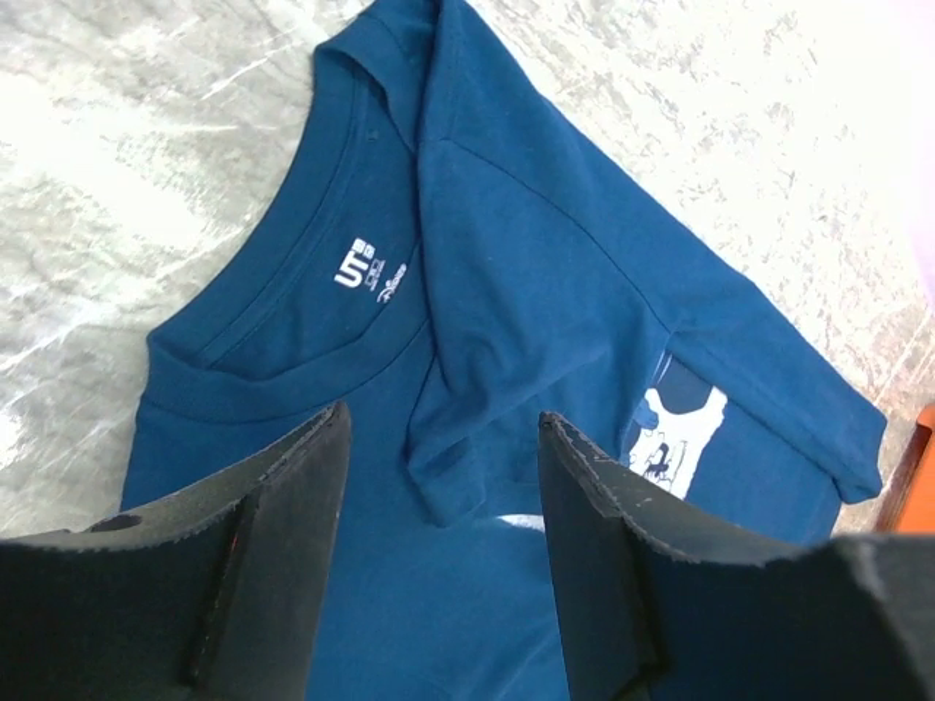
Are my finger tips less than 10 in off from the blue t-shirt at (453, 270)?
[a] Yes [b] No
a
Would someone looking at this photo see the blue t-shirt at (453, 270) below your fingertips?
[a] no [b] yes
a
